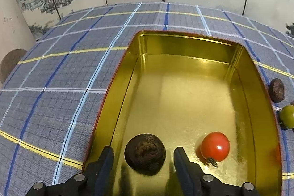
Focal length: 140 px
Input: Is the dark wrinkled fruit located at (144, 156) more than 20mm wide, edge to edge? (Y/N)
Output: Y.
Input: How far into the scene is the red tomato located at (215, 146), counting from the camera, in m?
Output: 0.122m.
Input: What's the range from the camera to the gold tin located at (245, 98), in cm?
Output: 16.7cm.
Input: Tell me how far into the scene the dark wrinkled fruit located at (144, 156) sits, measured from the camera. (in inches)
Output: 5.0in.
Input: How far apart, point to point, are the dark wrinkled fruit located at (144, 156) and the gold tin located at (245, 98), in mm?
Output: 162mm.
